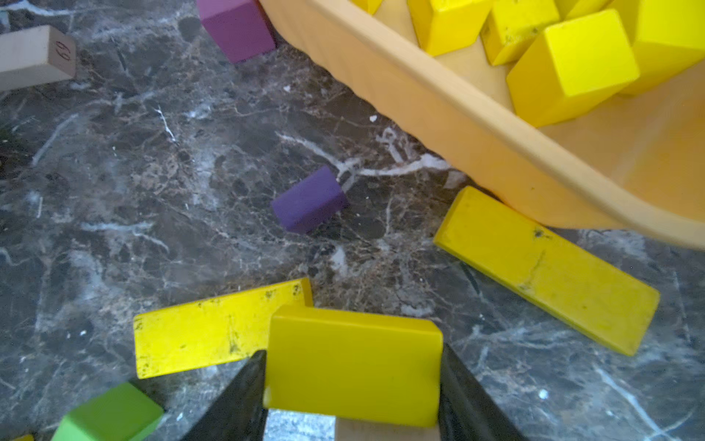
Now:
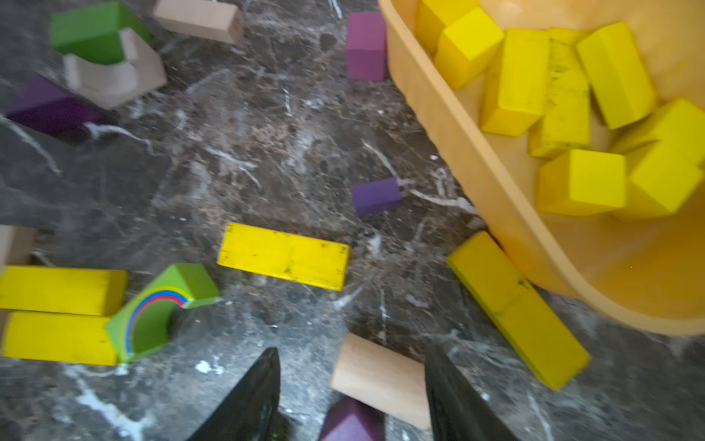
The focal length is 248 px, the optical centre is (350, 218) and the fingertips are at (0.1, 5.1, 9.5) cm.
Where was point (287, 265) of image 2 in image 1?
[230, 341]
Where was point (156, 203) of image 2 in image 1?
[40, 326]
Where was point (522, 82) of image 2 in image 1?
out of view
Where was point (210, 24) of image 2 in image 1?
[22, 63]
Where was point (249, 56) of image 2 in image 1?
[98, 86]
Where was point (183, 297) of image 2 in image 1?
out of view
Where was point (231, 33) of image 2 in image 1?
[58, 65]
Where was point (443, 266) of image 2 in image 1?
[434, 251]
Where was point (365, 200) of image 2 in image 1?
[298, 211]
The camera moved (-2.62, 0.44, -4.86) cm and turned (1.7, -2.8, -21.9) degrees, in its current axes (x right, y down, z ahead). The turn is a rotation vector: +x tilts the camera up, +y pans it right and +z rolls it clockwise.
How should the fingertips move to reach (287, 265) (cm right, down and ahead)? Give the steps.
Match in image 1: (230, 341)
Lens distortion: small
Without the rotation = (230, 341) rotated by (-1.7, 2.8, 21.9) degrees = (205, 296)
Disparity in x = 205 - 287 = -82 px
Pixels from centre = 205 - 350 = -145 px
Depth = (focal length × move right - pixels from centre × move ahead) / disparity = (248 × (-2.62) - (-145) × (-4.86)) / (-82) = (-649.76 - 704.7) / (-82) = -1354.46 / (-82) = 16.5 cm
Right of the camera = (x - centre x) × depth / focal length = (287 - 350) × 16.5 / 248 = -4.2 cm
Down from the camera = (y - centre y) × depth / focal length = (265 - 218) × 16.5 / 248 = 3.1 cm
From the fingertips = (right, down, depth) - fingertips = (-4.2, 3.1, 16.5) - (0.1, 5.1, 9.5) = (-4.3, -2.0, 7.0) cm
Is that point where the fingertips would close? no
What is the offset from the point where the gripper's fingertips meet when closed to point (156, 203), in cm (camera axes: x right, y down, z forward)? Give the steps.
Match in image 1: (40, 326)
Lens distortion: small
Without the rotation = (40, 326) rotated by (-1.7, 2.8, 21.9) degrees = (50, 213)
Disparity in x = 50 - 156 = -106 px
Pixels from centre = 50 - 350 = -300 px
Depth = (focal length × move right - pixels from centre × move ahead) / disparity = (248 × (-2.62) - (-300) × (-4.86)) / (-106) = (-649.76 - 1458) / (-106) = -2107.76 / (-106) = 19.9 cm
Right of the camera ≈ -15.7 cm
Down from the camera ≈ -1.1 cm
From the fingertips = (right, down, depth) - fingertips = (-15.7, -1.1, 19.9) - (0.1, 5.1, 9.5) = (-15.8, -6.2, 10.4) cm
Is that point where the fingertips would close? no
